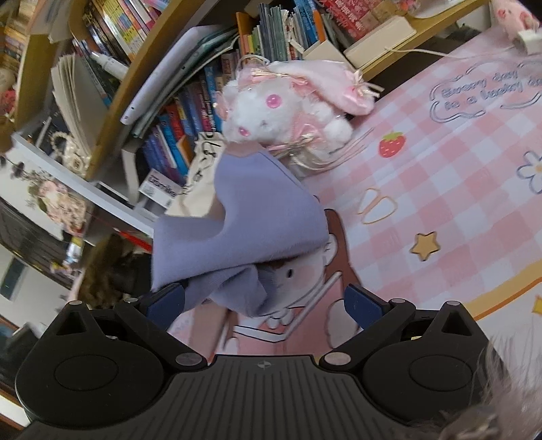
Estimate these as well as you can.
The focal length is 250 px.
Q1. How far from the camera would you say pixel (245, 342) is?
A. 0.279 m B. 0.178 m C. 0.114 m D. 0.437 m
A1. A

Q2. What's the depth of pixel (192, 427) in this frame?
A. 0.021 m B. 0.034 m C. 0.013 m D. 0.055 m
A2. B

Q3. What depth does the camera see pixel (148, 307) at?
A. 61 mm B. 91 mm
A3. B

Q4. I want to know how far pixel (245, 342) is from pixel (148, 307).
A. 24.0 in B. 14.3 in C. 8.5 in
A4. C

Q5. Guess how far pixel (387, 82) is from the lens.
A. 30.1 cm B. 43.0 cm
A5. A

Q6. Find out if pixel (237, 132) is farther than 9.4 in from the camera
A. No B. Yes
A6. B

